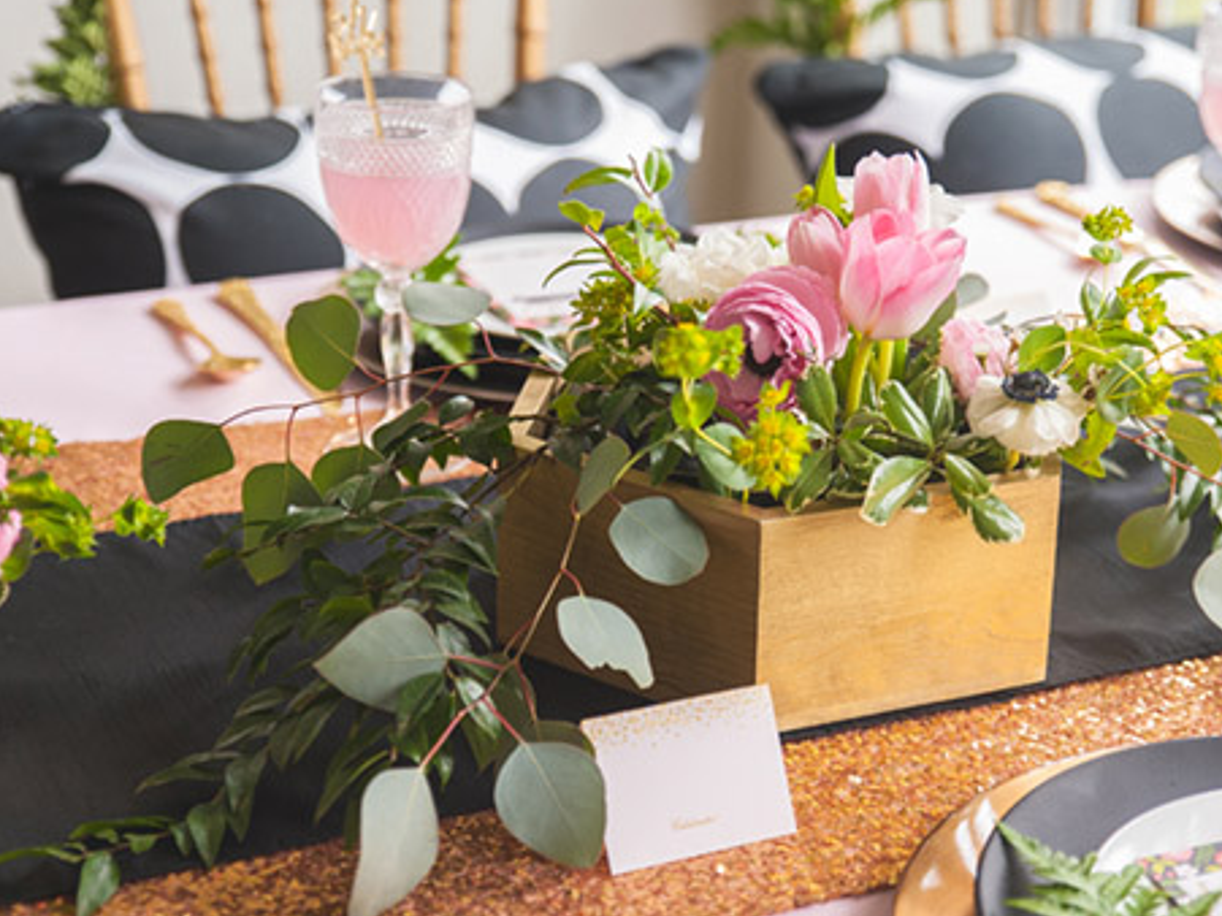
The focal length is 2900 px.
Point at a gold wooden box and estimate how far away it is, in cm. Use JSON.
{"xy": [803, 597], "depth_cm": 106.3}
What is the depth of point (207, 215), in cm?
171.6
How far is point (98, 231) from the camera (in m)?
1.720
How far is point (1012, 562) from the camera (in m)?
1.104
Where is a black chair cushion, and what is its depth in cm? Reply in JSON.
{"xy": [272, 174], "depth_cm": 174.8}
